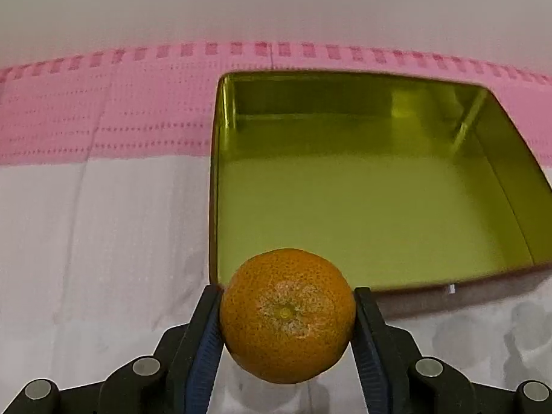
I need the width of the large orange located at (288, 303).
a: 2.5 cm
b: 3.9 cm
b
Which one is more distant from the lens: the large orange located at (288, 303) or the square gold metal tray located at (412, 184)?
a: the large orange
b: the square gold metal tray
b
